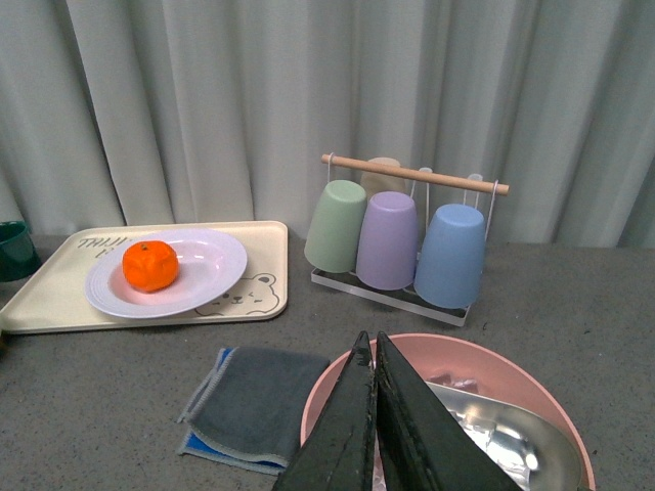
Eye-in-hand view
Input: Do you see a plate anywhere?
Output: yes
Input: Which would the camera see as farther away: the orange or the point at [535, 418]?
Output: the orange
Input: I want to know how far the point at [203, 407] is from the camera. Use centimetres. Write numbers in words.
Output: forty-one centimetres
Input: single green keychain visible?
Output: no
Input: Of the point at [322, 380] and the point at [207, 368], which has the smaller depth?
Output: the point at [322, 380]
